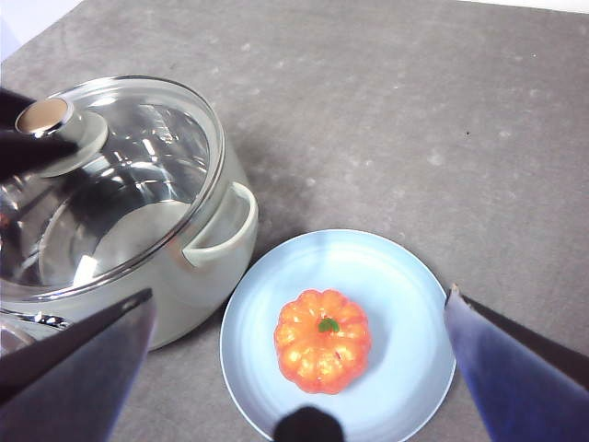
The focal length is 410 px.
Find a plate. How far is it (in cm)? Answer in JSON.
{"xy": [401, 389], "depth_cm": 33.8}
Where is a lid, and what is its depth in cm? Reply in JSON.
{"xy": [144, 168], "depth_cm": 44.5}
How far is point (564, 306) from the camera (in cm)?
36.0
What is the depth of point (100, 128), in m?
0.334
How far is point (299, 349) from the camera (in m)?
0.313
